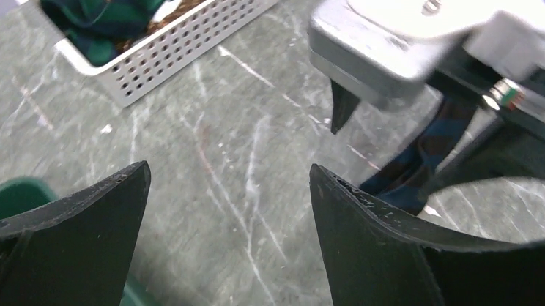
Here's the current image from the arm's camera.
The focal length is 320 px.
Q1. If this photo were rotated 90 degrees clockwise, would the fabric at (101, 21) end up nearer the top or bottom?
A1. top

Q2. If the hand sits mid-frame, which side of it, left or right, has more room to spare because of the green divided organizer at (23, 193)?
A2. right

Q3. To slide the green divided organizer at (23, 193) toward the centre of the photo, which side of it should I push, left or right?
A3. left

